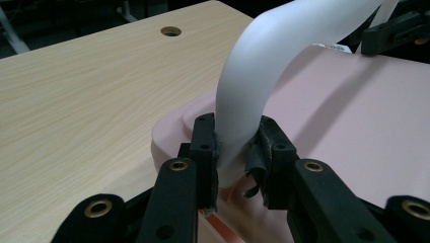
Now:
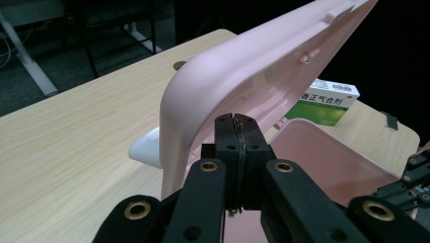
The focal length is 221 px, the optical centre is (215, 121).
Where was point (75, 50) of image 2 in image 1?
[66, 31]
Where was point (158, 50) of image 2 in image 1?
hidden
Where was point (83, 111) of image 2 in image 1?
[61, 67]
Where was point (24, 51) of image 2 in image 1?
[11, 29]
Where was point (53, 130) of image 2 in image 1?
[26, 82]
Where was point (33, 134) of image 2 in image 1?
[4, 85]
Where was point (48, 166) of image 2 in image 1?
[18, 116]
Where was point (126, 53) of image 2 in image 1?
hidden
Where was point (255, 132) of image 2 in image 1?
on the gripper
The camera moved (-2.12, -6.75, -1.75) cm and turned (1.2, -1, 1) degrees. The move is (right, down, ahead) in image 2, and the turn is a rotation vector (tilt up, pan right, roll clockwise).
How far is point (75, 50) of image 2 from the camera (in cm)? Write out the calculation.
In image 1: (66, 31)
Lens distortion: small
Without the rotation = (66, 31) rotated by (-1.2, 1, -1) degrees = (71, 40)
Parallax in y = 40 − 50 = -10 px
Pixels from centre = 40 − 121 = -81 px
Depth = (focal length × move down − pixels from centre × move ahead) ÷ parallax = (221 × (-6.75) − (-81) × (-1.75)) ÷ (-10) = (-1491.75 − 141.75) ÷ (-10) = -1633.5 ÷ (-10) = 163.3 cm
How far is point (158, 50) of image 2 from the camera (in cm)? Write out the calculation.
In image 1: hidden, so can't triangulate
Depth by eye ≈ 176.9 cm
